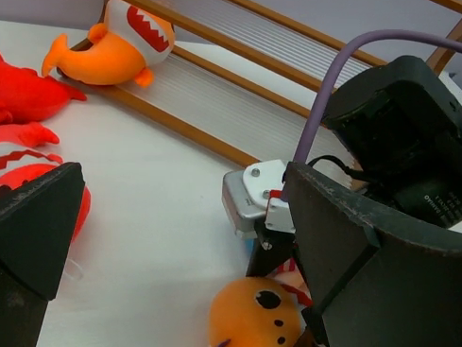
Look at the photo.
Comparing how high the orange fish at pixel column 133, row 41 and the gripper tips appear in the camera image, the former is higher.
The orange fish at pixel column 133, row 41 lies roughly 423 millimetres from the fingertips.
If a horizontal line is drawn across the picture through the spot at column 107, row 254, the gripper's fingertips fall above it.
